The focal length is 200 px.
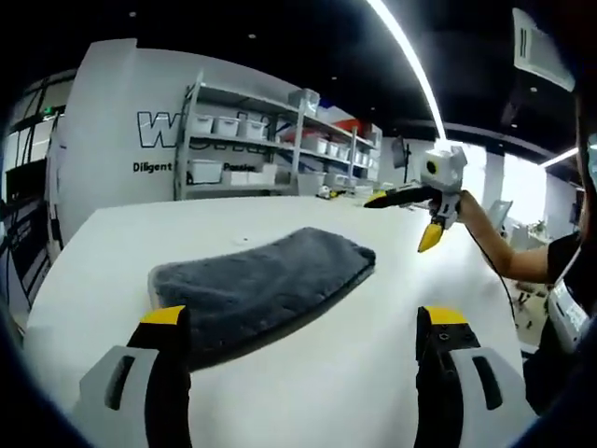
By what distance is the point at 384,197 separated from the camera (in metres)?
0.351

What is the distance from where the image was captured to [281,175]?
3.051m

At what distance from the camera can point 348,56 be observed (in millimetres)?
2211

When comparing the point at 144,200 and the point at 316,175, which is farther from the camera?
the point at 316,175

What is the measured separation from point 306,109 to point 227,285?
3.051 m

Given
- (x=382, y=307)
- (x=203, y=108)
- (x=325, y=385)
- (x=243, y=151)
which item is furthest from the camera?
(x=243, y=151)

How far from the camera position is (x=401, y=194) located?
334mm

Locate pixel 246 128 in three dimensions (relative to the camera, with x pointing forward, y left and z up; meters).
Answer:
(2.122, 0.665, 1.151)

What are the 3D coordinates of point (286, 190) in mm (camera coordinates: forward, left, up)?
(3054, 237, 518)

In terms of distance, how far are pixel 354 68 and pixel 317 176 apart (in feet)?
6.913

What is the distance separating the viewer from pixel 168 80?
61.27 inches

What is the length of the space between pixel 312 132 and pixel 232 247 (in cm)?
378.2

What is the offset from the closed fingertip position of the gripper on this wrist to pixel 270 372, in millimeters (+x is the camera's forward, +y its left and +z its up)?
(13, 26, -81)

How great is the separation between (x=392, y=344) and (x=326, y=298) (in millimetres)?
103

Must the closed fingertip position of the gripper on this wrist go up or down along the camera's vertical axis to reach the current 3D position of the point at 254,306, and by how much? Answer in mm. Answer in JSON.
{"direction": "down", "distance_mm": 37}

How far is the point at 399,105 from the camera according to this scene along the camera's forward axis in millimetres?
3628

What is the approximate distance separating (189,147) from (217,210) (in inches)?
79.67

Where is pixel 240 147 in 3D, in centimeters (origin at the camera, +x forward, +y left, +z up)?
(266.9, 91.0, 112.1)

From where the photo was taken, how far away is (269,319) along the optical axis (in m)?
0.183

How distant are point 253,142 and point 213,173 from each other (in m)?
0.601

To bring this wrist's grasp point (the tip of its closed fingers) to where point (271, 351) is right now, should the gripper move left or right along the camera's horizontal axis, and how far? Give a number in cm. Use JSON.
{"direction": "left", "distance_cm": 2.7}

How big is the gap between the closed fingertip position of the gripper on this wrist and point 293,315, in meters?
0.087

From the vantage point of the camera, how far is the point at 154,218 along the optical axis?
0.511 m

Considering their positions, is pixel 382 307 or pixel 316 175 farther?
pixel 316 175

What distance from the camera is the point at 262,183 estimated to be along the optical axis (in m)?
2.588

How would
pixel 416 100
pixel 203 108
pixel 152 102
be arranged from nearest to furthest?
pixel 152 102 → pixel 203 108 → pixel 416 100

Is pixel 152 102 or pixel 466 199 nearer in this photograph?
pixel 466 199
